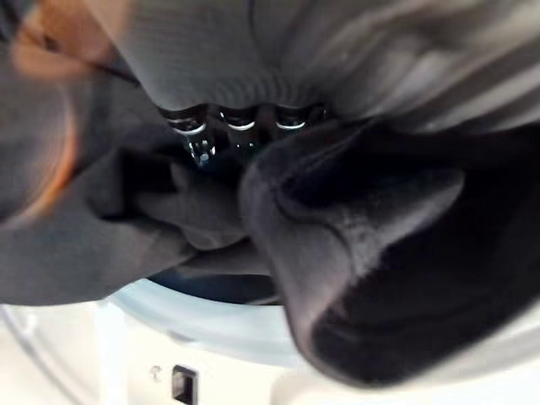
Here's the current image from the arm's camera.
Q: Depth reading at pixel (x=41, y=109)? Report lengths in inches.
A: around 3.4 inches
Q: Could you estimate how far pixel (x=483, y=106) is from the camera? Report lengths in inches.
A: around 1.7 inches
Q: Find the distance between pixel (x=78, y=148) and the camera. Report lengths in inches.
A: around 4.0 inches
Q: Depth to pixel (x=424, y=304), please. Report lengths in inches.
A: around 3.5 inches
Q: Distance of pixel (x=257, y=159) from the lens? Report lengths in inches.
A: around 2.6 inches
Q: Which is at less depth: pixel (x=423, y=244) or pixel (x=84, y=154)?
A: pixel (x=423, y=244)
